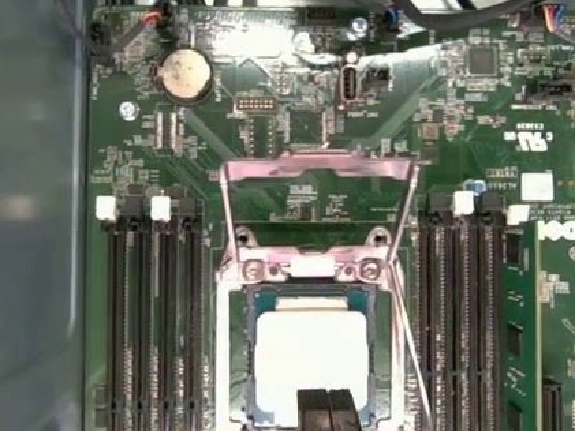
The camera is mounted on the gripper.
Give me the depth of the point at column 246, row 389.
roughly 21.7 cm
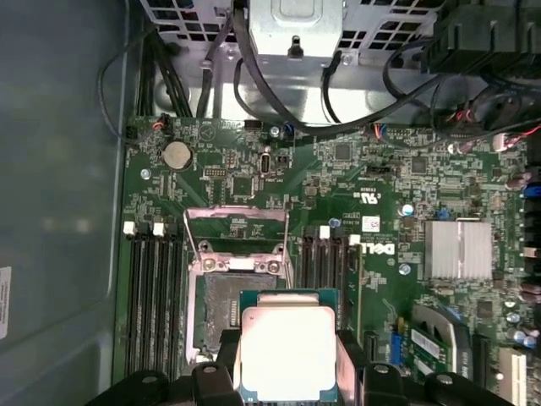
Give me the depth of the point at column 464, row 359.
roughly 17.7 cm
